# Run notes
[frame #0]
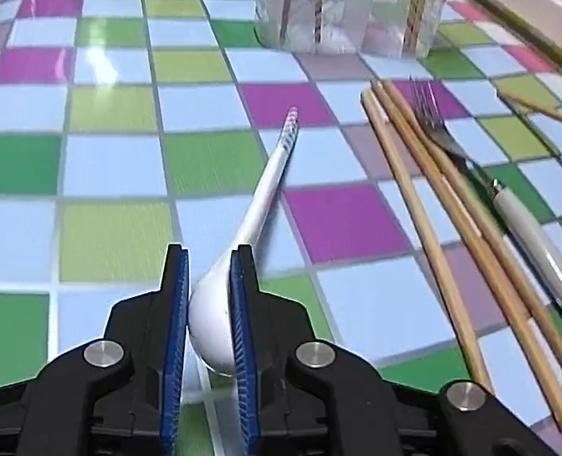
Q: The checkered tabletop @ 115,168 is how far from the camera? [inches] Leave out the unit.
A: 8.8
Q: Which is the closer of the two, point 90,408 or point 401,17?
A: point 90,408
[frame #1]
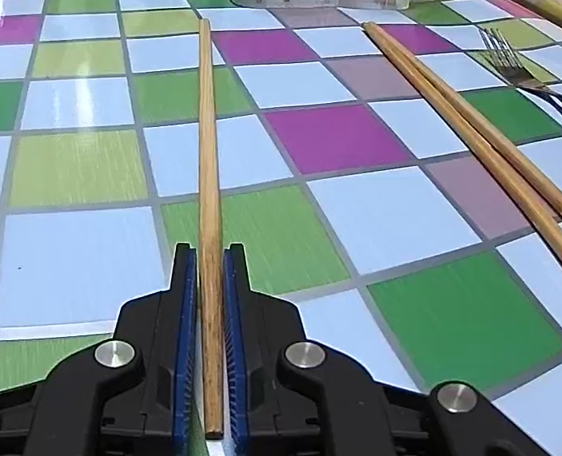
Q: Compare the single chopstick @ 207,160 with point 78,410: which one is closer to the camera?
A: point 78,410
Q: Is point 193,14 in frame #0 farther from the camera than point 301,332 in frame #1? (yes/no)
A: Yes.
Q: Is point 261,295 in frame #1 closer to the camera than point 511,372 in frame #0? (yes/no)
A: Yes.
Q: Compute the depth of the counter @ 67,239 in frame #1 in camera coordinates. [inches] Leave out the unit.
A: 5.5
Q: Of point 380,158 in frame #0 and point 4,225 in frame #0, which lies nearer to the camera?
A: point 4,225 in frame #0
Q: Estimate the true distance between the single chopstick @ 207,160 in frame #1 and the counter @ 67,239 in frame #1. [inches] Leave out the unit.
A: 2.4
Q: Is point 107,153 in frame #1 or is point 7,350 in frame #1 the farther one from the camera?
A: point 107,153 in frame #1
